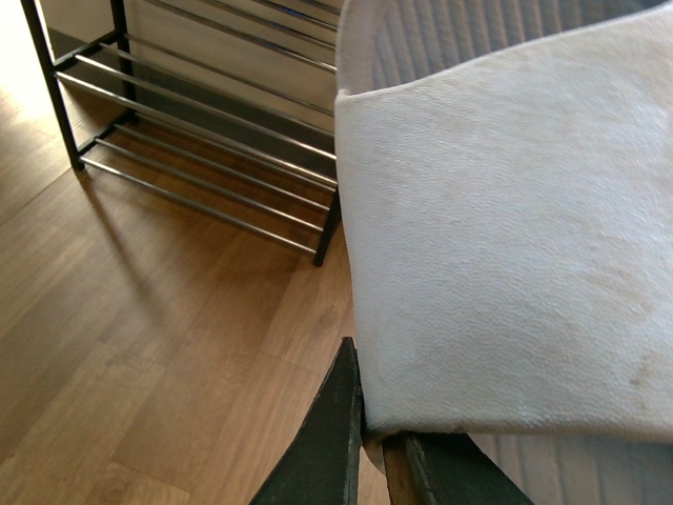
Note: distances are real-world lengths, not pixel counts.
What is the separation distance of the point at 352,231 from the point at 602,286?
0.041 metres

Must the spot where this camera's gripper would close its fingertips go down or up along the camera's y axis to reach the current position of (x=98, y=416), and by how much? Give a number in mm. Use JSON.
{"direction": "down", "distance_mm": 184}

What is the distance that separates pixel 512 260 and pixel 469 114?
2.7 cm

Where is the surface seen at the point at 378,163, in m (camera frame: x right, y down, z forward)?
(0.008, -0.017, 0.077)

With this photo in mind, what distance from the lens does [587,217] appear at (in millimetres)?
61

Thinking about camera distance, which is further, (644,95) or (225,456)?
(225,456)

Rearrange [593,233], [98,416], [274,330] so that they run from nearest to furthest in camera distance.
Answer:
1. [593,233]
2. [98,416]
3. [274,330]

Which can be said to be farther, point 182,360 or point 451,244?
point 182,360

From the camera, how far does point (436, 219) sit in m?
0.068

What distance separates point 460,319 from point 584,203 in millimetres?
25

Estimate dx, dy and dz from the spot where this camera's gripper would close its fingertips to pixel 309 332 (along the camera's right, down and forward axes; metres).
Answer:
(-0.052, 0.100, 0.581)

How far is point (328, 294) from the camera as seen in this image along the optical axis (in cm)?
74.2

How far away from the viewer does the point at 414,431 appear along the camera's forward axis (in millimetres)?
63

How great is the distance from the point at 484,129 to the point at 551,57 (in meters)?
0.017

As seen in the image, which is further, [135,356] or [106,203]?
[106,203]

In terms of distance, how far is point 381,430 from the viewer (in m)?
0.069

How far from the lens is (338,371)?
7.6cm

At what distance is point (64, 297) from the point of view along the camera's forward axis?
2.052ft

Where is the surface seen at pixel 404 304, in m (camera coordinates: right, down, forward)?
(0.011, 0.008, 0.069)

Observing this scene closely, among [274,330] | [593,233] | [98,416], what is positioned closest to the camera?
[593,233]

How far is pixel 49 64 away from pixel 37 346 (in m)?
0.462

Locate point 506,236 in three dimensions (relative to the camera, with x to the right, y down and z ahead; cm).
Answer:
(2.6, -0.3, 6.3)

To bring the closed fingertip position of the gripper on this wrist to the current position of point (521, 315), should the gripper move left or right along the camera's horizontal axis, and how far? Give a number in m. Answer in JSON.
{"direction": "right", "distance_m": 0.019}

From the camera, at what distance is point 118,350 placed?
594mm

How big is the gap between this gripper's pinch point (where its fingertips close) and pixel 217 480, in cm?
51.8

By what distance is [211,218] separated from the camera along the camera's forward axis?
0.790 metres

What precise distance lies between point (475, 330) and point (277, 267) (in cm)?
69.9
